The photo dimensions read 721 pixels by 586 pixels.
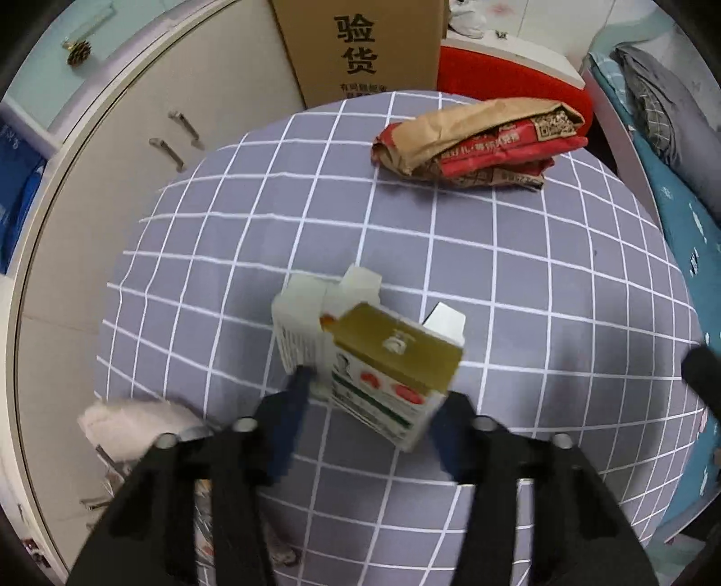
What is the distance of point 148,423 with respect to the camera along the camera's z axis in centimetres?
10.5

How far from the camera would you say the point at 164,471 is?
0.165ft

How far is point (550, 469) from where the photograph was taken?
2.07 inches

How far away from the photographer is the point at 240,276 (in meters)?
0.16

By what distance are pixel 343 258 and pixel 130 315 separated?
0.17 m

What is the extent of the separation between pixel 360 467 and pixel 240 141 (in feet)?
0.81

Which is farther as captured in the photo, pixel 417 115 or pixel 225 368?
pixel 417 115

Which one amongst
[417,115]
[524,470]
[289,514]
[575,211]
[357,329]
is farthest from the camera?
[417,115]

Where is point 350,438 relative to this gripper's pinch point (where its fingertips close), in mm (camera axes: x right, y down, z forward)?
(-6, 36, 1)

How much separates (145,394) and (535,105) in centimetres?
29.6

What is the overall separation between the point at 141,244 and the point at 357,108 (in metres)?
0.21

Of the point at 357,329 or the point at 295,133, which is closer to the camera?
the point at 357,329

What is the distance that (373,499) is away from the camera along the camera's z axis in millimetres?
122

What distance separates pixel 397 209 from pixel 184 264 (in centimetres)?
14.8

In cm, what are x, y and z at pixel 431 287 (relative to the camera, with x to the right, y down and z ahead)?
(3.6, -0.7, 14.5)

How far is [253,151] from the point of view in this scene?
0.18 meters

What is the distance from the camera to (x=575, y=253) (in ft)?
0.46

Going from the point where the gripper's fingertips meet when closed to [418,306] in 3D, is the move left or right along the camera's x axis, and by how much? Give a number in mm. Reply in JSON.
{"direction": "right", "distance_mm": 29}

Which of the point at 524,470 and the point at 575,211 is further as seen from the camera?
the point at 575,211

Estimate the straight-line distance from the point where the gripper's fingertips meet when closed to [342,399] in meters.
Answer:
0.02

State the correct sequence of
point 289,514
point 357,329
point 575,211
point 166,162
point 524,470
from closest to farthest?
point 524,470 < point 357,329 < point 289,514 < point 575,211 < point 166,162

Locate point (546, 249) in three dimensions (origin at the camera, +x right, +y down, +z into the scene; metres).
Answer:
(0.115, -0.033, 0.143)

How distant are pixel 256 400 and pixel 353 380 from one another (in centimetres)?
7.0

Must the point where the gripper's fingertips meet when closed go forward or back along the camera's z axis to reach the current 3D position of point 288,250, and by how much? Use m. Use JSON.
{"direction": "forward", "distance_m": 0.027}

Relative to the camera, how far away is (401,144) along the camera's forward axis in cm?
11.3

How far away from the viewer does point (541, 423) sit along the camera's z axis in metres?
0.12

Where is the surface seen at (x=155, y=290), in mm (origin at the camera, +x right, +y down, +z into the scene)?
(-152, -8, 162)
